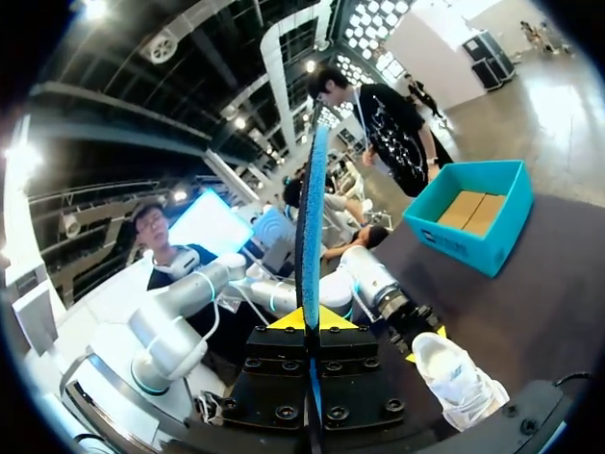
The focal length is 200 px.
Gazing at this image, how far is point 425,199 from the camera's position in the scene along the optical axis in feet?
2.09

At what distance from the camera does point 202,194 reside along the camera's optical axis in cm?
177.6

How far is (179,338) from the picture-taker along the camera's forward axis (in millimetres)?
293

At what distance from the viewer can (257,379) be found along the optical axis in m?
0.06

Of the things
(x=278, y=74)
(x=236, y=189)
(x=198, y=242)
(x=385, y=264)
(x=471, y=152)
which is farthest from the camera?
(x=236, y=189)

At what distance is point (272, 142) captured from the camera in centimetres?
688.1

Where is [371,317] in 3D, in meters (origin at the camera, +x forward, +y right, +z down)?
(0.457, 0.174, 0.231)

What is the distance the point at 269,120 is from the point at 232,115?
62.74 inches

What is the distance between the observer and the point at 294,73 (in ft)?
16.46

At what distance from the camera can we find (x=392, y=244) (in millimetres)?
812

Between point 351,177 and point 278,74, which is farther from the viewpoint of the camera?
point 278,74

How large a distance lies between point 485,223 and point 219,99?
237.74 inches

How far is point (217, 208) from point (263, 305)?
4.716 ft

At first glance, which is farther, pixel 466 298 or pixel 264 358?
pixel 466 298

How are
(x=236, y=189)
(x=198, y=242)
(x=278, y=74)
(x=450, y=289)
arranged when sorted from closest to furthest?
(x=450, y=289)
(x=198, y=242)
(x=278, y=74)
(x=236, y=189)

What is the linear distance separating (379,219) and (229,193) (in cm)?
525.9

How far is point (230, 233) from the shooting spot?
183.9 cm

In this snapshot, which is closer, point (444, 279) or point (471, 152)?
point (444, 279)

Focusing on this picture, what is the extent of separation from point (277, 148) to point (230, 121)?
2.03 metres

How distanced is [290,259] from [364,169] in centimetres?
446.1

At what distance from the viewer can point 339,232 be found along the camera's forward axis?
69.58 inches

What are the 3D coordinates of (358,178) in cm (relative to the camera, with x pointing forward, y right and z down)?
(253.2, 72.5, -64.1)

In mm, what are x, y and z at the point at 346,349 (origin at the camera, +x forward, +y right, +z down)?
(71, 18, 51)
